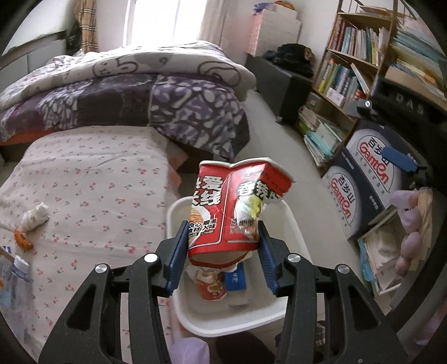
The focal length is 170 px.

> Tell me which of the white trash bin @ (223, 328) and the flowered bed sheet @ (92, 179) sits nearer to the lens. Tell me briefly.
I'd say the white trash bin.
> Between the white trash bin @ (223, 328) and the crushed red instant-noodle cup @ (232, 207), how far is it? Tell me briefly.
~18.6 cm
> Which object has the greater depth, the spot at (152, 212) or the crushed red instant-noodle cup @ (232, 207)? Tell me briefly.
The spot at (152, 212) is deeper.
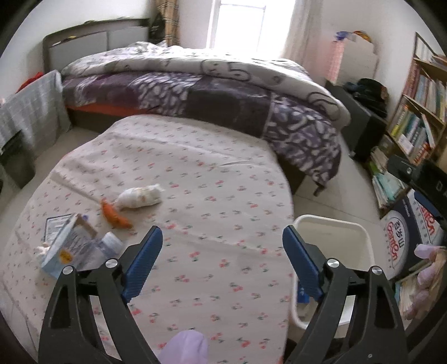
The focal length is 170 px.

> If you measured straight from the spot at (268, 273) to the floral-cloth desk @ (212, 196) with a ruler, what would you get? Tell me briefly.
About 16.7 cm.
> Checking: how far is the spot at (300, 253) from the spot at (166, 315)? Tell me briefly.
Roughly 20.3 cm in a straight line.
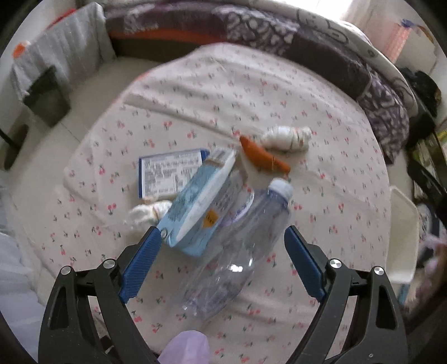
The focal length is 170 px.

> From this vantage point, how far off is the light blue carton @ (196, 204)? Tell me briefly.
That's 15.8 cm.
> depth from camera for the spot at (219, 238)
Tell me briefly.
That's 19.4 cm.
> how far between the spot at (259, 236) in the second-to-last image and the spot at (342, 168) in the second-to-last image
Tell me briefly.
I'd say 97.3 cm.
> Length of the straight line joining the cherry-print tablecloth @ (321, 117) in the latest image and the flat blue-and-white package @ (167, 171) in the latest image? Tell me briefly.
Roughly 30.2 cm.
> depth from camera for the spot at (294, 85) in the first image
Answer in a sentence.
The camera is 91.6 cm from the spot at (294, 85) in the first image.
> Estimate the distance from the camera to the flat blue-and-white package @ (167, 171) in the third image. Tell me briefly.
Somewhere near 20.7 cm.
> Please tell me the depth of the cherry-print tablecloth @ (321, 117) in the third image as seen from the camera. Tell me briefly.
It's about 28.9 cm away.
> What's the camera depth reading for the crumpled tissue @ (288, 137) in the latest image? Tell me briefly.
Somewhere near 23.0 cm.
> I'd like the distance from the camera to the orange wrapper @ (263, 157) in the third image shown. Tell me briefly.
About 22.8 cm from the camera.
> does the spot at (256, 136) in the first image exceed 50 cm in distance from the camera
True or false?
true
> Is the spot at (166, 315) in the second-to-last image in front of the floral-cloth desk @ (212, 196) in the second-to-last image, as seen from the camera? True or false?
true
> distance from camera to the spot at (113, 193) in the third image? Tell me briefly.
Close to 20.7 cm.
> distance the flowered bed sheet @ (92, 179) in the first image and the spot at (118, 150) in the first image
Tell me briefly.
Best guess: 9.2 cm.
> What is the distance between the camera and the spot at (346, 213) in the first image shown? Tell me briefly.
62.4 cm.
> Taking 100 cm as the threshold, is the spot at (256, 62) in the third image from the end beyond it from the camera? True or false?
true
